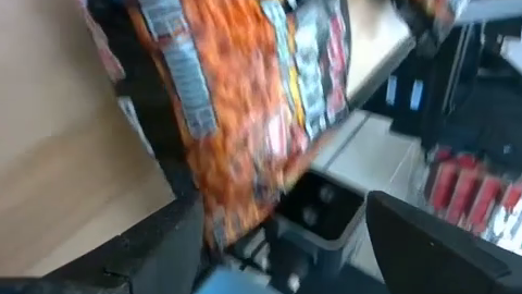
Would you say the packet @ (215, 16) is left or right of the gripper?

left

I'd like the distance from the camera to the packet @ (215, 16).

9.1 cm

